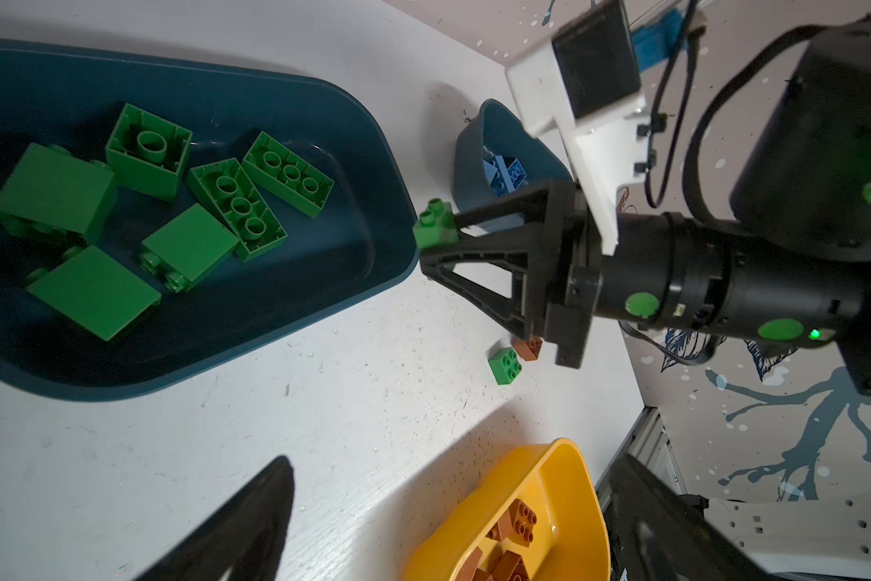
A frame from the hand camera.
The yellow tray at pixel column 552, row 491 sits on which side of the fingers, left or right? Tell me briefly. -> Confirmed: right.
would 8.4 centimetres of forward travel leave the gripper short of the yellow tray
True or false? -> True
